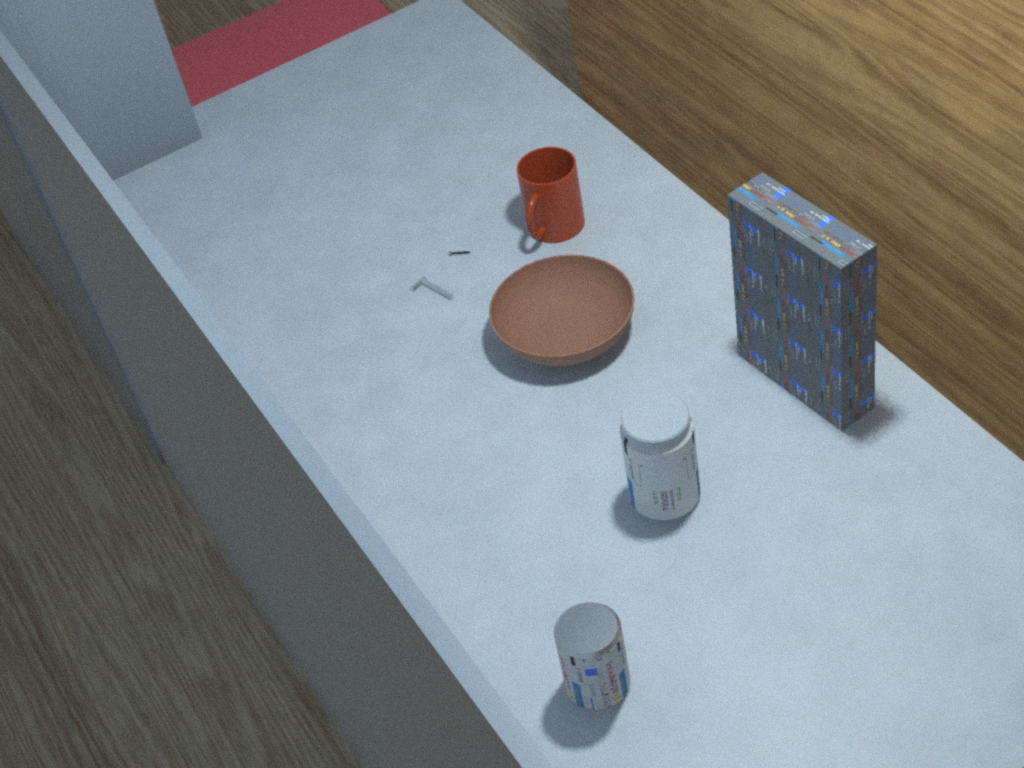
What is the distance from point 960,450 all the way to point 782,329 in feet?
0.858

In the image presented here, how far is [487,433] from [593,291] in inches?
10.81

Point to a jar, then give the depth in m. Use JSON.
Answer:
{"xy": [660, 455], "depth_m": 1.888}

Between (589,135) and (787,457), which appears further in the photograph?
(589,135)

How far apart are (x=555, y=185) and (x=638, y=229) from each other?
151 millimetres

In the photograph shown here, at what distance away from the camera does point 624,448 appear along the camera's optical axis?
6.296 feet

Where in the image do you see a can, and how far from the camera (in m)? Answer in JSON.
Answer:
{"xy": [592, 655], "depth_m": 1.733}

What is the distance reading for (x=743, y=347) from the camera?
2.129 m

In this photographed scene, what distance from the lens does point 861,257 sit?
1.851 m

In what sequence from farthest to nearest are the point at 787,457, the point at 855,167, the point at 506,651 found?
the point at 855,167 > the point at 787,457 > the point at 506,651

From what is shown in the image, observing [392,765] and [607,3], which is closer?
[392,765]

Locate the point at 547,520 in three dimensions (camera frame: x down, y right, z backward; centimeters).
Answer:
(16.9, 4.4, -200.8)

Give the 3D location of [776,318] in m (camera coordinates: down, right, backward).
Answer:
(-0.081, 0.328, -2.017)

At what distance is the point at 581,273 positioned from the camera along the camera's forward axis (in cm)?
226.1

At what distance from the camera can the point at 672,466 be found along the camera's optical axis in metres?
1.905

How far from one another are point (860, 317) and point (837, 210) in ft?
2.211

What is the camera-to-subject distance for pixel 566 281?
2.268 m

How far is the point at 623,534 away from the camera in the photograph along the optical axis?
197.6 centimetres

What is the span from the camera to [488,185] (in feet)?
8.127
